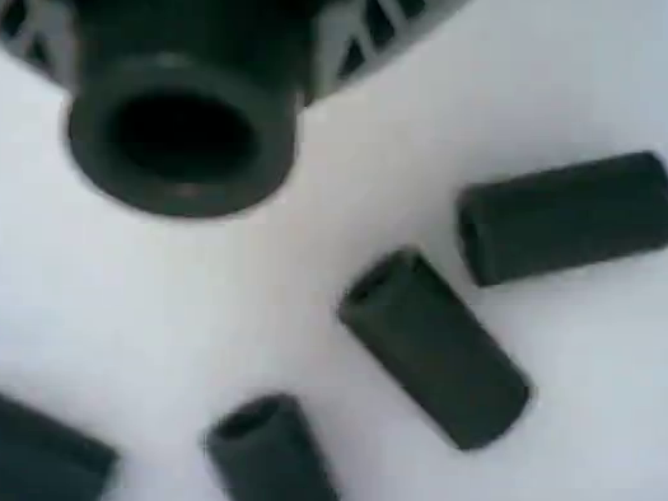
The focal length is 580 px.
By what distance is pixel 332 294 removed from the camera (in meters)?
0.238

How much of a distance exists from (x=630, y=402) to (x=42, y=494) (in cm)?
21.7

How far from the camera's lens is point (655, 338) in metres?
0.223

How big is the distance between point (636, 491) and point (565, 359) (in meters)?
0.050

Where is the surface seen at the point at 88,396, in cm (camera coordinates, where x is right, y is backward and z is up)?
(-10.2, -23.4, -6.0)

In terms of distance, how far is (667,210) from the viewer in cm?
20.7

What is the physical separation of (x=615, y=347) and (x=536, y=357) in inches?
1.13

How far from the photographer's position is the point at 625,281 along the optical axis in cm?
23.0

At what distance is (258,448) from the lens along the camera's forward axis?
0.681ft

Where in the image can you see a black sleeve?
[186,126]

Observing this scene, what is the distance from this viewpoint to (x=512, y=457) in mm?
215

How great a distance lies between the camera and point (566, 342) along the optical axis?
0.225m

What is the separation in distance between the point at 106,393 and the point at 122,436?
1.9cm

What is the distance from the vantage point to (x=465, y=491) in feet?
0.698

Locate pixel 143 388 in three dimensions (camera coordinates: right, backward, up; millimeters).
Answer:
(-78, -233, -57)
